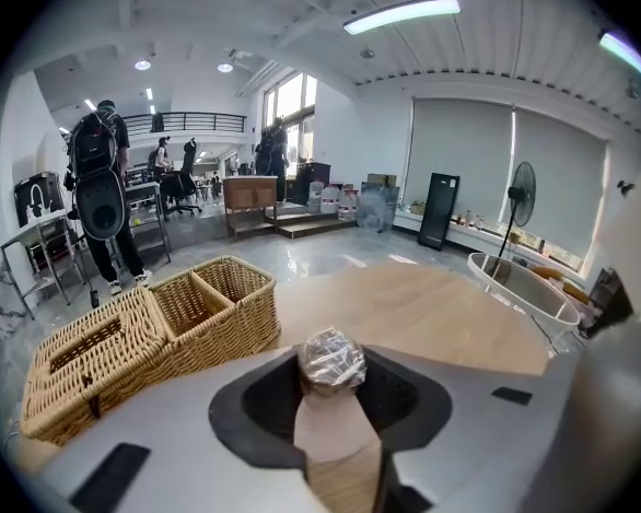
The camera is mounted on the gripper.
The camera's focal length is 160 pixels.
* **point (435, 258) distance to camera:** 1.83 m
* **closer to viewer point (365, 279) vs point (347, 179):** point (365, 279)
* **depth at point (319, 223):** 2.57 m
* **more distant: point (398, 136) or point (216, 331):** point (398, 136)
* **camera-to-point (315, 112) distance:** 3.58 m
